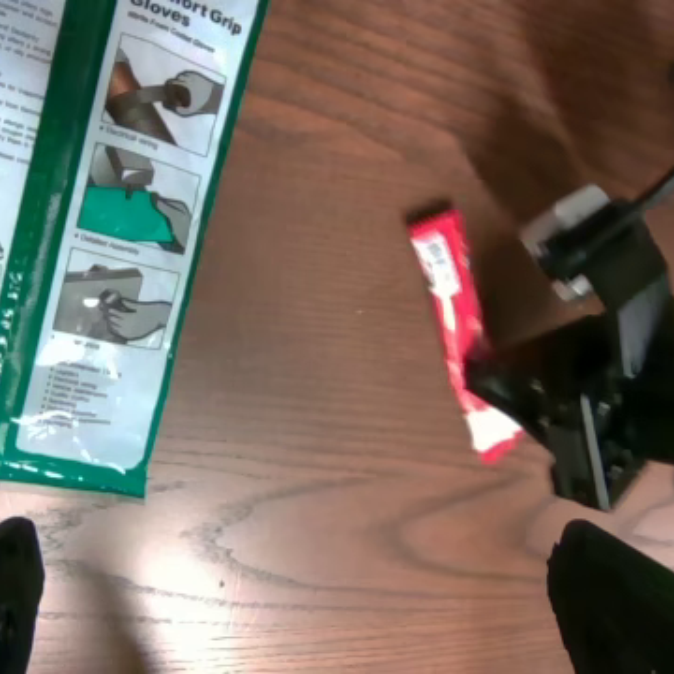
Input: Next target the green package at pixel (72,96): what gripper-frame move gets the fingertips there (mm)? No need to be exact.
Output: 94 mm to the left; 51 mm up; 207 mm forward
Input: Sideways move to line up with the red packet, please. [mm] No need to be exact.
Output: 82 mm to the right
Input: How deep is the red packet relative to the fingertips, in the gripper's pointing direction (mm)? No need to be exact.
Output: 259 mm
